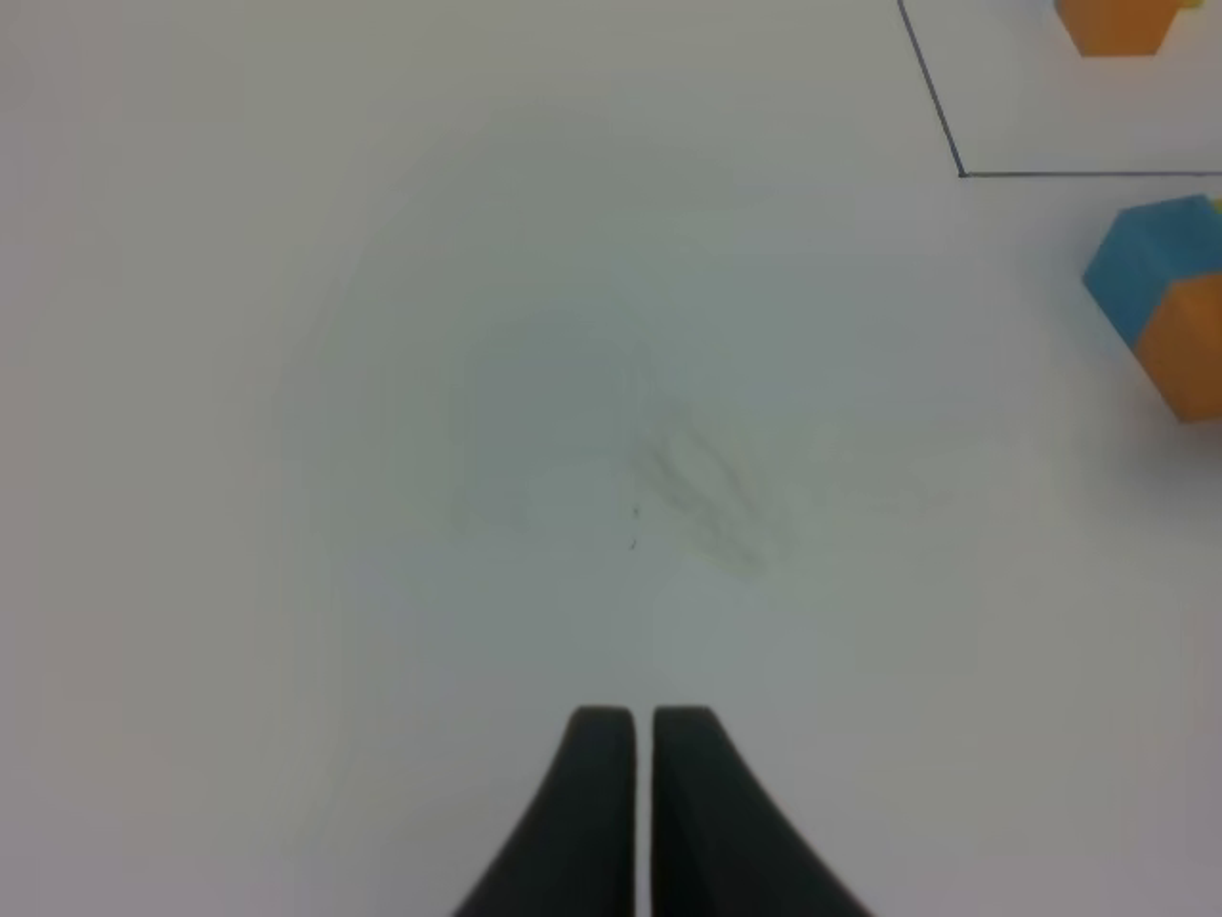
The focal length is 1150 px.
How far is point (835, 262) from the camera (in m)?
0.480
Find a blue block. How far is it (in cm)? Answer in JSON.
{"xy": [1165, 243], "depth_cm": 44.3}
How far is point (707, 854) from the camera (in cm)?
8.9
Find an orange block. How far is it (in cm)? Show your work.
Pixel: (1177, 348)
Endpoints: (1178, 283), (1178, 415)
Size in pixels = 415 - 283 = 132 px
Real size ≈ 5.0 cm
Distance = focal length · real size / size in pixels = 1150 · 5.0 / 132 = 43.6 cm
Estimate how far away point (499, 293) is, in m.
0.456
